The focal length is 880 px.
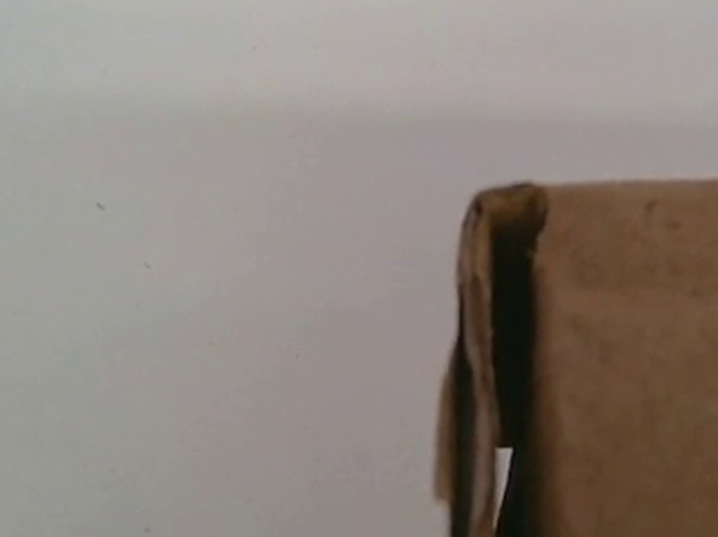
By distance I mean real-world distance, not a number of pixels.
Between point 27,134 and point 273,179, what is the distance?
0.073m

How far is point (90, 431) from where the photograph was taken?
0.232 meters

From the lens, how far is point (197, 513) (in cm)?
22.4

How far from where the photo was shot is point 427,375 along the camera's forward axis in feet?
0.832

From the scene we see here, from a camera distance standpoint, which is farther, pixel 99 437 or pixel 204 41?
pixel 204 41

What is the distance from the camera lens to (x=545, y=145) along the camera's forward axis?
31.2cm

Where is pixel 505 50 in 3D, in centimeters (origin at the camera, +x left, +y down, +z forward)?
(-5.7, -8.5, 33.6)

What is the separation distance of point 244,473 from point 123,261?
0.072 metres

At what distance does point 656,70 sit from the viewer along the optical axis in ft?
1.132

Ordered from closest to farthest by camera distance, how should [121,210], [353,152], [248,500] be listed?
1. [248,500]
2. [121,210]
3. [353,152]

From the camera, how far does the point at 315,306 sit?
0.261m

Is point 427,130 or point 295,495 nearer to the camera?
point 295,495

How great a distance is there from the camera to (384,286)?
268 mm

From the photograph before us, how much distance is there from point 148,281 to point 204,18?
0.110 metres

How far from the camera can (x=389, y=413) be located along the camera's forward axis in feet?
0.806

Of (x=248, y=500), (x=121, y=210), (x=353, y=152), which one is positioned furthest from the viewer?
(x=353, y=152)

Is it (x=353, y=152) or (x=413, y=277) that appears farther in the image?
(x=353, y=152)

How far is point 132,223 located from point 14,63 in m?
0.072

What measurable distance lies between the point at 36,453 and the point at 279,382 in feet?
0.203

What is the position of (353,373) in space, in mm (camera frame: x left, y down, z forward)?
(1, 30, 251)

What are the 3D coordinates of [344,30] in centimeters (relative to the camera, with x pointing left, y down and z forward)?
(0.5, -8.8, 32.7)

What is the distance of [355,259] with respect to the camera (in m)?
0.272

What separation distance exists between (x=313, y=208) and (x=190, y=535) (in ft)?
0.351
